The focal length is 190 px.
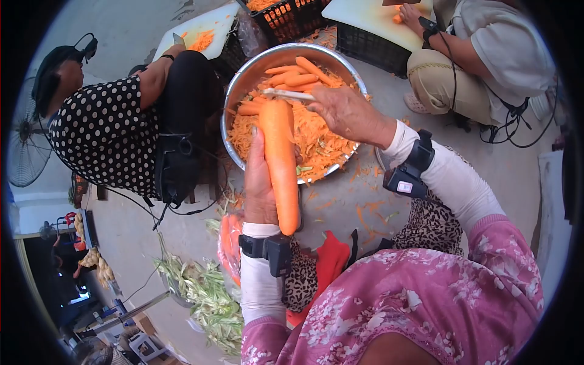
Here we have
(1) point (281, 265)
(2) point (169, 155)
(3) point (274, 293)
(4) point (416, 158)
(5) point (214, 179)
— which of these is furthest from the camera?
(5) point (214, 179)

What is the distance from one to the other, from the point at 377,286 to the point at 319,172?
0.40 meters

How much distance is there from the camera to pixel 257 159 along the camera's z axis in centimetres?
26.4

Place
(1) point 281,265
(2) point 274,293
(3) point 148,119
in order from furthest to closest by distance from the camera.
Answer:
(3) point 148,119, (2) point 274,293, (1) point 281,265

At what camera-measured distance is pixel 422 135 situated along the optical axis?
0.22 meters

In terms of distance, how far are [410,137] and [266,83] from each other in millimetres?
705

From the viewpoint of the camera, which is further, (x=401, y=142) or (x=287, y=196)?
(x=287, y=196)

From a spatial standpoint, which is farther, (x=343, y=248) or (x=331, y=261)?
(x=343, y=248)

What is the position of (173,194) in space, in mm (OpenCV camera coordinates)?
(-397, 54, 527)

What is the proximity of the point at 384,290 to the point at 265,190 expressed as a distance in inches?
9.32

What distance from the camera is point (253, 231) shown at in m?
0.28

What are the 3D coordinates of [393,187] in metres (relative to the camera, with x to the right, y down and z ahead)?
(0.143, 0.013, 0.240)

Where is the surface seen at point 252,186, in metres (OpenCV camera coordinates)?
(-0.059, 0.013, 0.269)

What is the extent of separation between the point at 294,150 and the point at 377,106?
1.935ft

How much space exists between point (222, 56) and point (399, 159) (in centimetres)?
84.3

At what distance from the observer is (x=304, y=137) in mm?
572

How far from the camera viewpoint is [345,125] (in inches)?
9.63

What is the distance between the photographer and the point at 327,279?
386 millimetres

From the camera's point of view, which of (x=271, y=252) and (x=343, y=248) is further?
(x=343, y=248)

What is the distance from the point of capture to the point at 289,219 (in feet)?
0.87

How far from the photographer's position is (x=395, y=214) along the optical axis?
2.201ft

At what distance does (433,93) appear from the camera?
349 mm

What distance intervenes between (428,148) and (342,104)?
0.453ft
